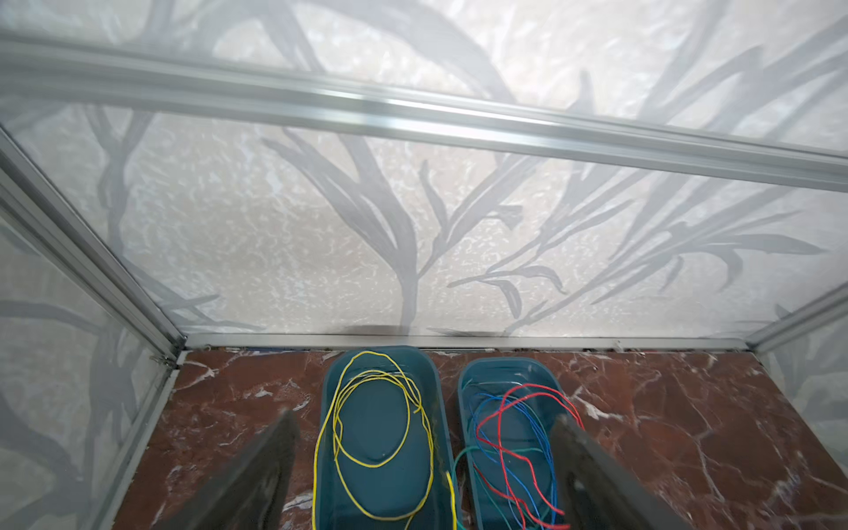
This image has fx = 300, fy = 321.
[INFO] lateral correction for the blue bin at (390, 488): Left
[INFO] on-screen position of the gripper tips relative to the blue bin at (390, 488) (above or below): Above
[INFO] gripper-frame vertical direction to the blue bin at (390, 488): Down
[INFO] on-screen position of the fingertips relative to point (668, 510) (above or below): Above
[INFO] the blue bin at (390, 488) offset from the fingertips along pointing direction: 17 centimetres
